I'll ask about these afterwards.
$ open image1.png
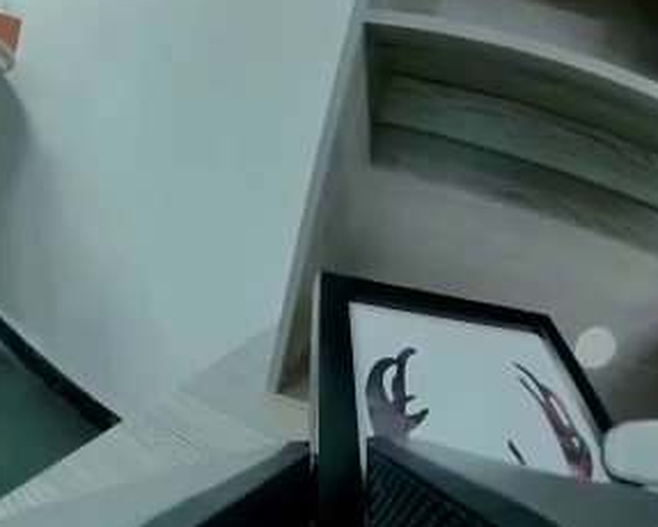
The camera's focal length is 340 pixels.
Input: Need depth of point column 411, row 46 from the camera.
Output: 25.9 centimeters
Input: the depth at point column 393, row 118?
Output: 35.4 centimeters
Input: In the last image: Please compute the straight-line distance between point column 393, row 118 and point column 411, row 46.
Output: 9.8 centimeters
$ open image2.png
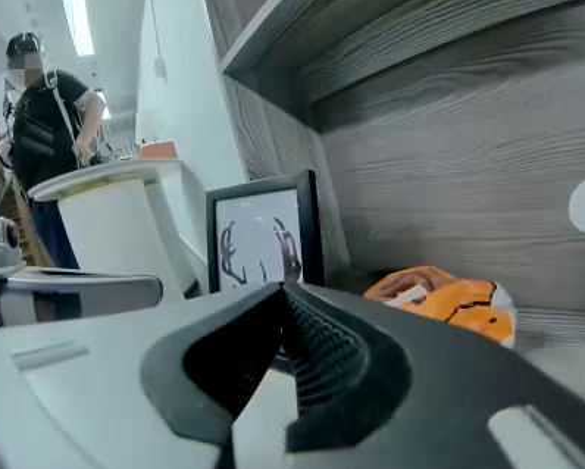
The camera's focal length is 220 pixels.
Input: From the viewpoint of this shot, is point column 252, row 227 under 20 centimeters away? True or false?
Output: False
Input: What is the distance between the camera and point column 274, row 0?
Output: 10.9 centimeters
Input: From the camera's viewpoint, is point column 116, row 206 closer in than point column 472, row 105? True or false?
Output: False
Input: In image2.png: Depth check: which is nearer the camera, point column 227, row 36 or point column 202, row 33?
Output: Point column 227, row 36
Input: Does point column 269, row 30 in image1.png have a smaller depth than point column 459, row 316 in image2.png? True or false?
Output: False
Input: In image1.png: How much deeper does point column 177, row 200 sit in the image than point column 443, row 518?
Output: 42.1 centimeters
